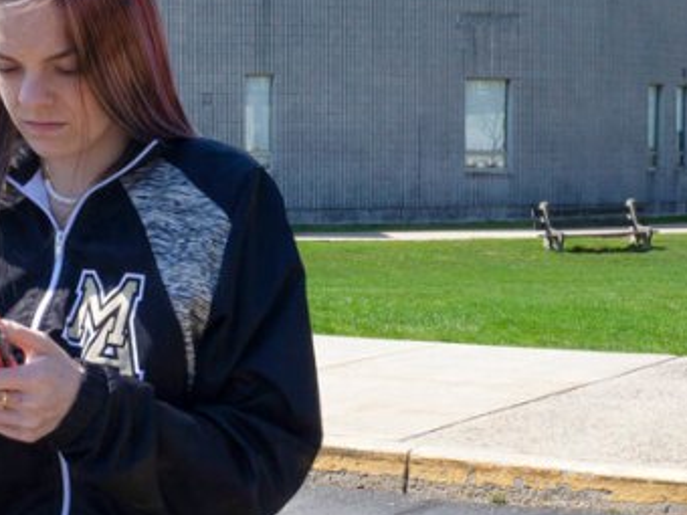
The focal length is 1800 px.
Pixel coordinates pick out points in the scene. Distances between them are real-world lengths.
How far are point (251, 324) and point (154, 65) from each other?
0.50m

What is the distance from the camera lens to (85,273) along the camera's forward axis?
295 cm

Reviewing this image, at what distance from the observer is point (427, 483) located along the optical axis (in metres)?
8.17

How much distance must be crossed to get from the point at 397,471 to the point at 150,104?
538 centimetres

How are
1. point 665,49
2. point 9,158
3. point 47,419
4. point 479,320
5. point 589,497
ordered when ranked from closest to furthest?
point 47,419 → point 9,158 → point 589,497 → point 479,320 → point 665,49

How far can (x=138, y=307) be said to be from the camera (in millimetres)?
2861

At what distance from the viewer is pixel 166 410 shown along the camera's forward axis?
270 cm

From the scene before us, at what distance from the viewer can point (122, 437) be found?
264 cm

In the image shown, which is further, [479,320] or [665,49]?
[665,49]

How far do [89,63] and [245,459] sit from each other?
0.72m

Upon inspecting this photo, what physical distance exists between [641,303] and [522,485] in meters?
8.79

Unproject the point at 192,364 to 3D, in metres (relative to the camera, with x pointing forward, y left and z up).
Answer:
(2.88, 0.24, -0.17)

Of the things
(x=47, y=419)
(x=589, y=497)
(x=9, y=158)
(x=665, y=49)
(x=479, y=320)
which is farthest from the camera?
(x=665, y=49)

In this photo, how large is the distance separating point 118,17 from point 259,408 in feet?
2.29

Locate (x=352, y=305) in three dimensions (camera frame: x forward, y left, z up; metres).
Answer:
(16.35, -0.08, -0.44)

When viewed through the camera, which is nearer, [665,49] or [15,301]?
[15,301]

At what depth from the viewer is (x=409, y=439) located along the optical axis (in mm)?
8528

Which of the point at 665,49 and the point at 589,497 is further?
the point at 665,49

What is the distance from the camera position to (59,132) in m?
3.00

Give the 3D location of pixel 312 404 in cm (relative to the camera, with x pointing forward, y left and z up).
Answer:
(283, 5, -23)

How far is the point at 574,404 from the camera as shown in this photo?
963 centimetres

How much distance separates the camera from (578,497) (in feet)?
25.5

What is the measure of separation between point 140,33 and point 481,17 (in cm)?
3367
